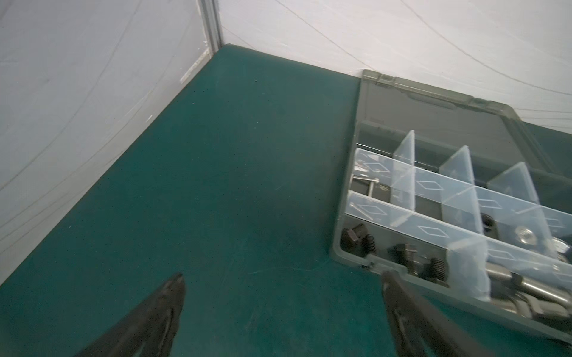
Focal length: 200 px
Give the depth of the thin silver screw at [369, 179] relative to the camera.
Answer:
0.302 m.
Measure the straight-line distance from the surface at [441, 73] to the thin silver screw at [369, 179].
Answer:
0.288 m.
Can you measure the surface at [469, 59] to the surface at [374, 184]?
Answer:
0.303 m.
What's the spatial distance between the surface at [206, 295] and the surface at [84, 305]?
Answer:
0.127 m.
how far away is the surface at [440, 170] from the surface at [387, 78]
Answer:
0.227 m.
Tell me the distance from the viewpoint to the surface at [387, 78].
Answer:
0.437 m.
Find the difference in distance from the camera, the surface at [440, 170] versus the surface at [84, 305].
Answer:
0.100 m.
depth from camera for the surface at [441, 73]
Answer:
0.400 m.
